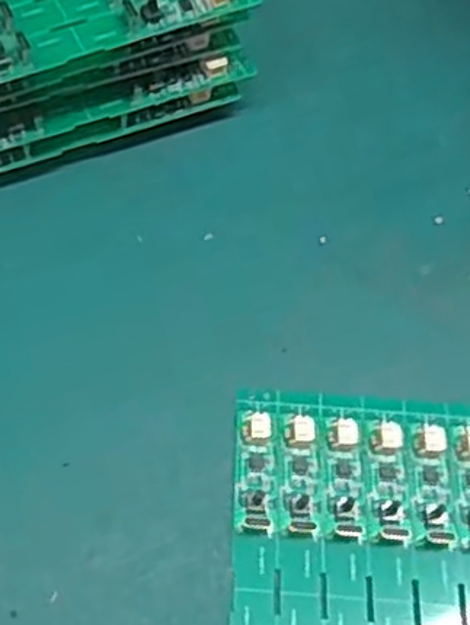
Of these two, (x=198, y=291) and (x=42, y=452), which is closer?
(x=42, y=452)

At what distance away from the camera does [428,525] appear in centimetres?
28.4

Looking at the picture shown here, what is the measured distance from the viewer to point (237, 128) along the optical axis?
359 mm

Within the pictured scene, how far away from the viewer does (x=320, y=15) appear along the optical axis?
0.397 meters

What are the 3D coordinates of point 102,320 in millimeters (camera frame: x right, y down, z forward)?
(-46, 3, 309)

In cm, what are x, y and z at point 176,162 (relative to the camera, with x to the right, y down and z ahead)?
(-2.3, -5.8, 34.8)

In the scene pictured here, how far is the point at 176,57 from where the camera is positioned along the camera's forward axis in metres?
0.332

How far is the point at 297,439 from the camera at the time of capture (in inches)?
11.52

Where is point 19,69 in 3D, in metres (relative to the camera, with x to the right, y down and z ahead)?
(-0.071, -0.080, 0.294)

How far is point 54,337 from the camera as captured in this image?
11.94 inches

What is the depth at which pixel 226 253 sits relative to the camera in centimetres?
33.0

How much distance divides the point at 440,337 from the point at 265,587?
0.372 feet

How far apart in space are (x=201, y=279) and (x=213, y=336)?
0.076 feet

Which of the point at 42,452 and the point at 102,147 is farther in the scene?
the point at 102,147

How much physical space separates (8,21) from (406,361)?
17.8cm

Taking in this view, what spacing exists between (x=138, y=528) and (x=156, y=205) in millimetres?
124

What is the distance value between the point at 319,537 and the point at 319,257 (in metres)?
0.106

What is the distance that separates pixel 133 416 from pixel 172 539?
0.143ft

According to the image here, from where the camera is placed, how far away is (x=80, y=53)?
0.988 ft

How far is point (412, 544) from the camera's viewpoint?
281 millimetres
